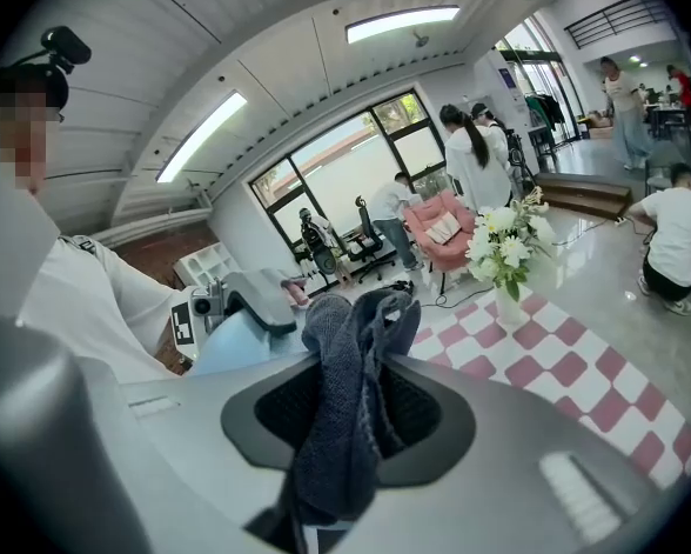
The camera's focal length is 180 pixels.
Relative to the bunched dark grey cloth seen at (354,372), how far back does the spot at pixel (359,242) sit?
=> about 8.2 feet
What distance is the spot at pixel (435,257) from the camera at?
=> about 5.4 feet
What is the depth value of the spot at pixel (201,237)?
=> about 8.8 feet
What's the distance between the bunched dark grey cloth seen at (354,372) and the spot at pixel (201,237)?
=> about 12.4 feet
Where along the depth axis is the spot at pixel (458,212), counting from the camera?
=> about 5.3 feet
